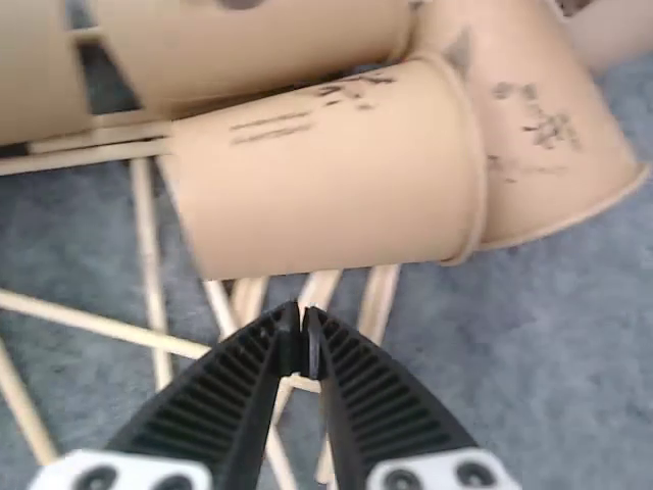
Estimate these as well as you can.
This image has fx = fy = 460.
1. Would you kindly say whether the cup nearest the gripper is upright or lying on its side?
The cup nearest the gripper is lying on its side.
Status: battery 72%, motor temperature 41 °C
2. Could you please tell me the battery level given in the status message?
The battery level is 72%.
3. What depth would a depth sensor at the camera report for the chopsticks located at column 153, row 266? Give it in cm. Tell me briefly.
Somewhere near 17.5 centimetres.
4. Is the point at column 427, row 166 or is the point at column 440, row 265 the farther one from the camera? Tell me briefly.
The point at column 440, row 265 sits farther back.
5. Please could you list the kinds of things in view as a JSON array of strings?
["tan cups", "thin wooden sticks", "black and white gripper", "grey-blue surface"]
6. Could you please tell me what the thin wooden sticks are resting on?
The thin wooden sticks are resting on a grey-blue surface.
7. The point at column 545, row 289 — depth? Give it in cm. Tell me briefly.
Estimated at 23.0 centimetres.
